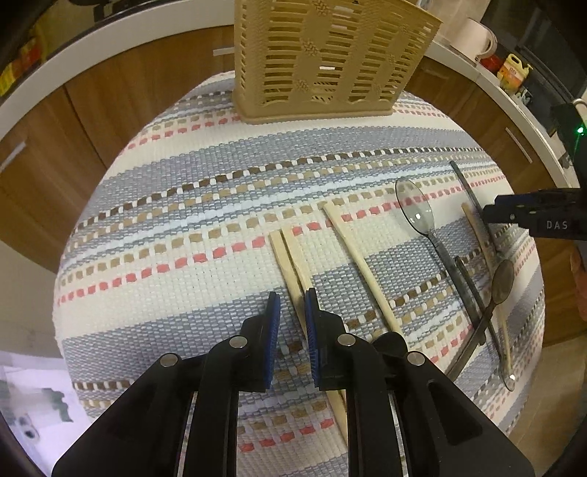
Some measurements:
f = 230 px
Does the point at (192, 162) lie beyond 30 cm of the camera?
no
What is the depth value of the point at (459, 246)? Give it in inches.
7 in or so.
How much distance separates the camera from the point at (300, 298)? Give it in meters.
About 0.13 m.
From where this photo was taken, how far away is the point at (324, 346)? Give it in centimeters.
Around 8 cm.
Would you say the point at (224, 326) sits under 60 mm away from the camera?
no
